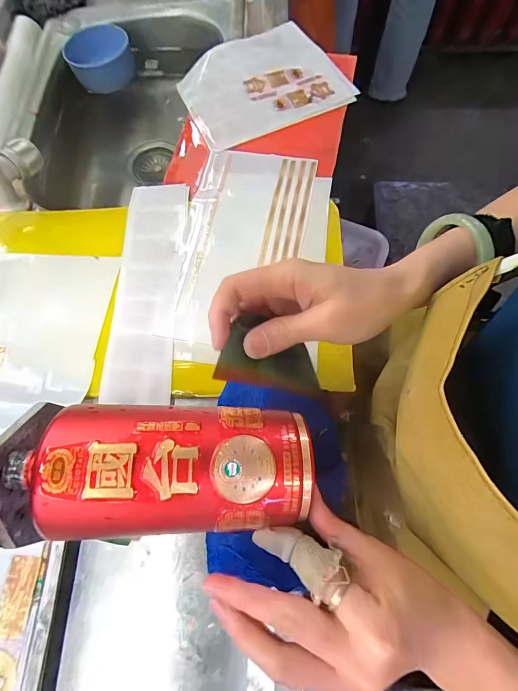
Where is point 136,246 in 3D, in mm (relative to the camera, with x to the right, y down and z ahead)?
(-147, -119, 405)

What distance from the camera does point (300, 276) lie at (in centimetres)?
22.2

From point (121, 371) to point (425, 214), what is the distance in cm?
117.5

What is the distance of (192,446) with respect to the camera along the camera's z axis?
0.20 m

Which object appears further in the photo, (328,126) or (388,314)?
(328,126)

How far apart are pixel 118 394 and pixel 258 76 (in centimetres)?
49.5

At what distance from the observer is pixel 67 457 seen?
7.62 inches

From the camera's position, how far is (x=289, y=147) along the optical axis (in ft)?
1.51

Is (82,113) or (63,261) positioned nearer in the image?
(63,261)

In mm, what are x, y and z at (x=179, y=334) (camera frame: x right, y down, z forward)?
(-87, -12, 366)

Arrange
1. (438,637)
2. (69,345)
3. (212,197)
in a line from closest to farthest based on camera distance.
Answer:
(438,637), (69,345), (212,197)

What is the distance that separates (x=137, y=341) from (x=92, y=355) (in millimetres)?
54

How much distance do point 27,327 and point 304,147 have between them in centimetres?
41.7

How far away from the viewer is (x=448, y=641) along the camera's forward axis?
0.680 feet

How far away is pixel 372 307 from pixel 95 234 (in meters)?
0.36

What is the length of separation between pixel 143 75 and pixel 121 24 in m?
0.09

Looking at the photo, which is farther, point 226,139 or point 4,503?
point 226,139

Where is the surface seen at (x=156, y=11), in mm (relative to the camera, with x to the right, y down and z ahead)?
(-183, -595, 599)

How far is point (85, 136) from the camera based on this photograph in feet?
2.17

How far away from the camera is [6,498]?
0.720ft

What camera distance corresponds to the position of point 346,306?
0.723ft

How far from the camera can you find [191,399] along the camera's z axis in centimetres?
35.1

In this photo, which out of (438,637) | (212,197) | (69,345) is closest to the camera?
(438,637)
